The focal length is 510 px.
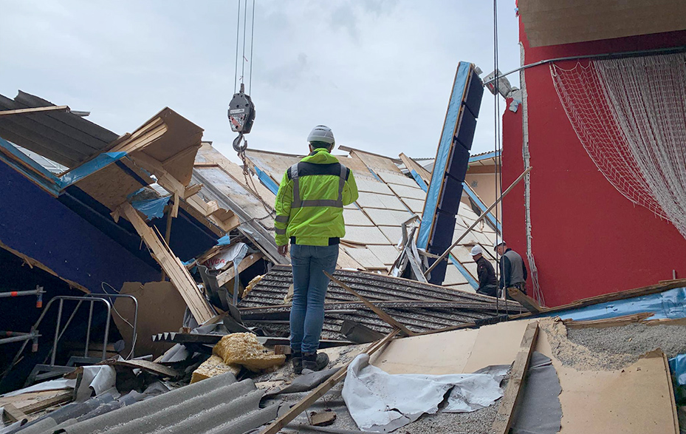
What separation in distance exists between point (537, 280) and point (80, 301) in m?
5.11

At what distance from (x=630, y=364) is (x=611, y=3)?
360cm

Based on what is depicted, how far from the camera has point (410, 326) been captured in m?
3.96

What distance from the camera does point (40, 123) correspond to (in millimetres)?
4681

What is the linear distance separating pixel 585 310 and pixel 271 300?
2.91m

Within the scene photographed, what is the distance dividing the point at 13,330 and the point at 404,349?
4.48m

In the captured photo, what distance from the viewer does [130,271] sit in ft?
19.7

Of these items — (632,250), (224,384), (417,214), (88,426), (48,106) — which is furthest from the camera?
(417,214)

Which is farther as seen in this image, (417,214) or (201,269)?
(417,214)

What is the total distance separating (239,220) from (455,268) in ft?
13.3

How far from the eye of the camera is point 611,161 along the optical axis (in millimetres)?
5573

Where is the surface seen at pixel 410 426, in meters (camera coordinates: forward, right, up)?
(2.19, 0.29, -0.90)

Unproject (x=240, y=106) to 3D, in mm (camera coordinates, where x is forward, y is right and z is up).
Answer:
(6495, -1312, 1415)

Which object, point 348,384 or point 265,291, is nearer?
point 348,384

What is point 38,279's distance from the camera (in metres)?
5.40

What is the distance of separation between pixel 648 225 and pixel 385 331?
134 inches

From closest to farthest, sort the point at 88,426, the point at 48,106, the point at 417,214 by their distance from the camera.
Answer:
the point at 88,426
the point at 48,106
the point at 417,214

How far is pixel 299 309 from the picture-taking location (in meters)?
3.38

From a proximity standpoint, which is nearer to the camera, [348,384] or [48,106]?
[348,384]

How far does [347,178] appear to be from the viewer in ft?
11.3

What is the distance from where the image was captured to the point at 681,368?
212 cm

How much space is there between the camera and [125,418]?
2.40 metres

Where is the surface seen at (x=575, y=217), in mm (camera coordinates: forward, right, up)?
(5803, 2653, 0)
